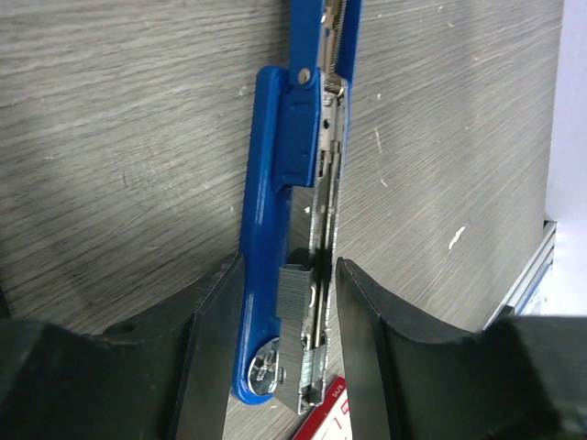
Using depth, how far is the spot at pixel x=393, y=239 from the spot at pixel x=149, y=75?
(1) 12.1 cm (2) 17.8 cm
2
The spot at pixel x=33, y=284 and the spot at pixel x=548, y=83: which is further from the camera?
(1) the spot at pixel x=33, y=284 (2) the spot at pixel x=548, y=83
2
Which one is closer to the lens, the spot at pixel x=149, y=75 or the spot at pixel x=393, y=239, in this image?
(1) the spot at pixel x=393, y=239 (2) the spot at pixel x=149, y=75
2
Camera-wise, the spot at pixel x=533, y=362 or the spot at pixel x=151, y=178, which is closer?
(1) the spot at pixel x=533, y=362 (2) the spot at pixel x=151, y=178
1
Say the depth of the spot at pixel x=229, y=283.
(1) 25.3 cm (2) 11.9 cm (3) 17.3 cm
2
